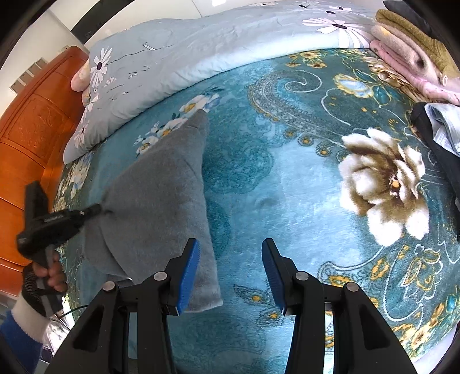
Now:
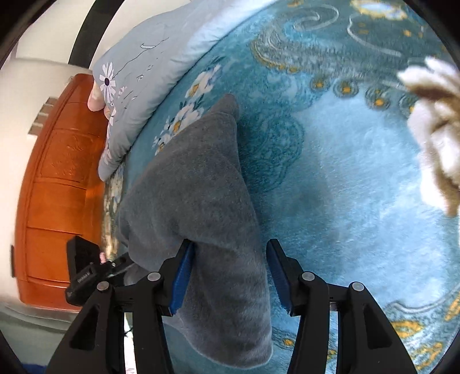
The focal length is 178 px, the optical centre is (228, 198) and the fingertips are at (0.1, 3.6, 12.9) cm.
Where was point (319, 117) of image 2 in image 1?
[285, 154]
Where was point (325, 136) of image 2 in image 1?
[286, 166]
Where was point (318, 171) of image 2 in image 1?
[279, 184]
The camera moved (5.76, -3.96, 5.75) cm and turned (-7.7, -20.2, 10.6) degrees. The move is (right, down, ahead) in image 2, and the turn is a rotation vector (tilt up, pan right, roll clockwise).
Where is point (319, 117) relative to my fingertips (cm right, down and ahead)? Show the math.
Same point in image 1: (285, 154)
Lens distortion: too large to triangulate
Depth by eye ≈ 11.3 cm
Right of the camera ≈ 7.0 cm
Down from the camera ≈ -6.2 cm
From the fingertips = (right, down, depth) − fingertips = (7.0, -6.2, 11.3) − (0.1, 3.6, 12.9) = (6.9, -9.8, -1.6) cm
Is that point where the fingertips would close? no
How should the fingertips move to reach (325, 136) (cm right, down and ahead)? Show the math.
Same point in image 1: (286, 166)
Lens distortion: too large to triangulate
Depth by eye ≈ 10.9 cm
Right of the camera ≈ 7.0 cm
Down from the camera ≈ -4.5 cm
From the fingertips = (right, down, depth) − fingertips = (7.0, -4.5, 10.9) − (0.1, 3.6, 12.9) = (6.9, -8.1, -2.0) cm
Is that point where the fingertips would close? no
